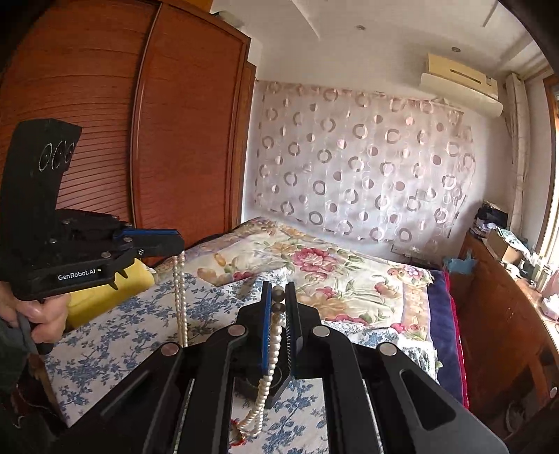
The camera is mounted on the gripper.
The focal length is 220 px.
The nearer to the camera, of the surface at (356, 349) and the blue-flowered quilt at pixel (115, 335), is the surface at (356, 349).
From the lens, the surface at (397, 303) is about 3.0 feet away.
Relative to the camera, the surface at (359, 222) sits at a depth of 6.7 feet.
The camera is separated from the surface at (325, 145) by 6.4 feet.
The surface at (364, 224) has a depth from the camera of 6.6 feet.
In this image, the depth of the surface at (412, 102) is roughly 4.6 feet.
The surface at (243, 167) has a depth from the camera of 7.6 feet.
